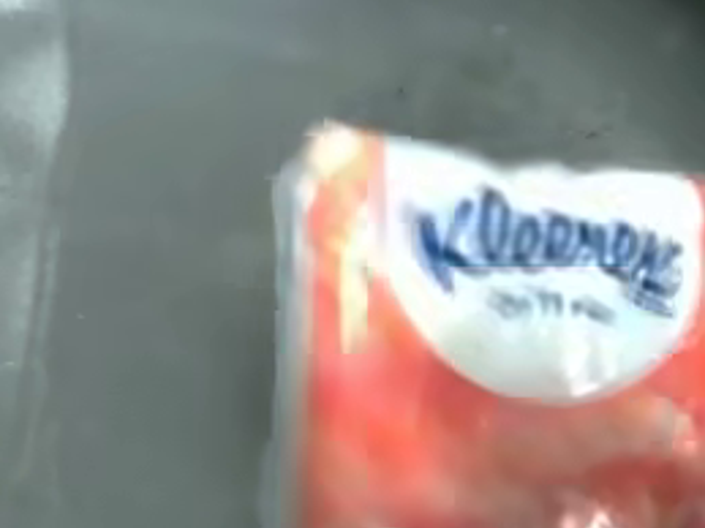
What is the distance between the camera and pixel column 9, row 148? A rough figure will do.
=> 4 inches.
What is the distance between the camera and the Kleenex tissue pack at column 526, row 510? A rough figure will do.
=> 3 inches.
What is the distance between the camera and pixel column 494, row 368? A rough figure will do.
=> 3 inches.
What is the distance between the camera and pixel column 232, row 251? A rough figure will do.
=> 4 inches.
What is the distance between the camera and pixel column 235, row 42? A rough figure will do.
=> 5 inches.
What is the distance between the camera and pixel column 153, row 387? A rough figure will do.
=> 4 inches.
